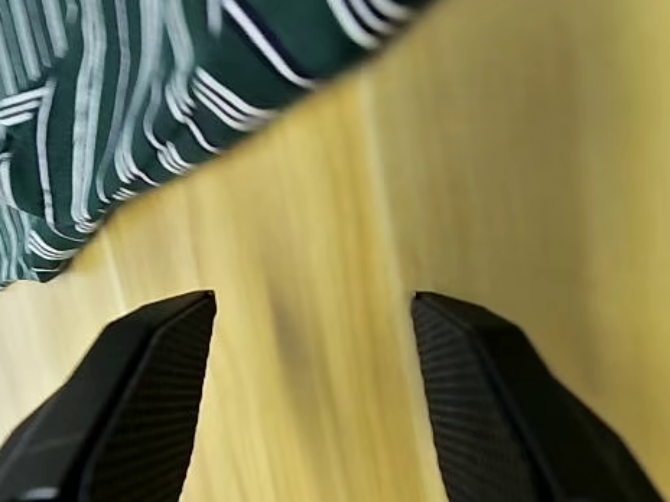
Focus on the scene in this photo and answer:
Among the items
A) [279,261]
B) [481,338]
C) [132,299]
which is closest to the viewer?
[481,338]

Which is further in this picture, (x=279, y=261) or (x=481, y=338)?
(x=279, y=261)

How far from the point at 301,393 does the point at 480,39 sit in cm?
10.5

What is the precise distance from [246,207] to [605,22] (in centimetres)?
9.3

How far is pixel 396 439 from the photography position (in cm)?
11.8

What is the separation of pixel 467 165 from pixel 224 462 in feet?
0.470

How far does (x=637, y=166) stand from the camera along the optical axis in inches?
3.15

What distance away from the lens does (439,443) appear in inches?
3.38

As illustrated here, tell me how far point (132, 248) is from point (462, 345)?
0.149 metres

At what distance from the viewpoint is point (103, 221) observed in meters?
0.185

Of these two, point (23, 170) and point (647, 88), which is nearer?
point (647, 88)

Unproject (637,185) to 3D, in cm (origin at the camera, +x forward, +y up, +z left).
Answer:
(8.1, 1.1, -5.2)

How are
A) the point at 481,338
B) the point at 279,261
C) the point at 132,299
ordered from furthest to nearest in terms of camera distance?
the point at 132,299 > the point at 279,261 > the point at 481,338

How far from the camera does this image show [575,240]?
0.087m

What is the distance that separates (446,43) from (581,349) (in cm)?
6.6

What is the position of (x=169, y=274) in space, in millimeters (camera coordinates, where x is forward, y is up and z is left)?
(165, -9, 64)

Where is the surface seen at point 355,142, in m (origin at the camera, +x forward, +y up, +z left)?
(0.106, 0.026, -0.005)

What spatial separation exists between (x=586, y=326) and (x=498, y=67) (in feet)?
0.174

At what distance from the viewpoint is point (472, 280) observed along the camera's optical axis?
0.324 ft

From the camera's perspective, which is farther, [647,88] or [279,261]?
[279,261]

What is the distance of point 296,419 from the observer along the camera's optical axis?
139mm

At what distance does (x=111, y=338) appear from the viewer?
0.067m

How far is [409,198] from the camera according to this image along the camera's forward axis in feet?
0.335
